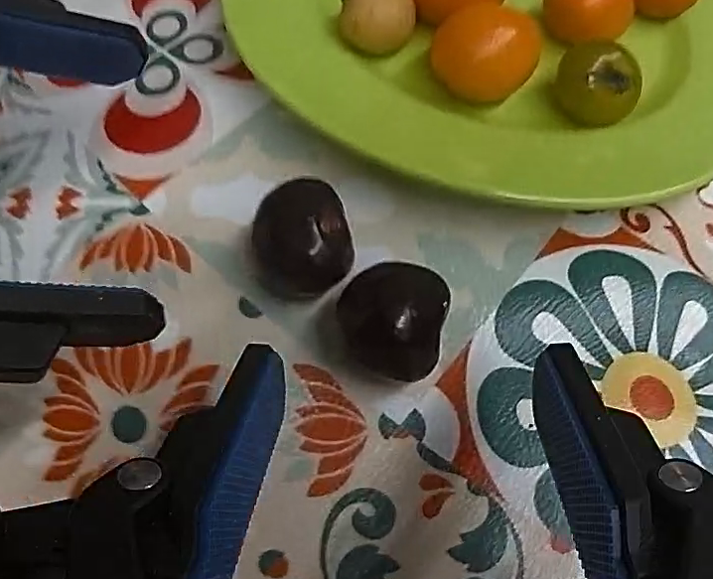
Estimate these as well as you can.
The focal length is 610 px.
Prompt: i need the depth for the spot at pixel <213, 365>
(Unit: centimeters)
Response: ~15.5 cm.

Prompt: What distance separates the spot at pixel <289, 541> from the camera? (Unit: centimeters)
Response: ~13.6 cm.

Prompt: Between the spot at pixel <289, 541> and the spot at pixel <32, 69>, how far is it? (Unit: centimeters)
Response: ~12.8 cm.

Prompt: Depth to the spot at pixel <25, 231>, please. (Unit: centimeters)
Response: ~17.0 cm.

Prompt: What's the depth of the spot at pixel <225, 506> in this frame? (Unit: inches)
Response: ~3.5 in.

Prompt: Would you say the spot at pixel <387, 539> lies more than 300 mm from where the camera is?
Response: No.

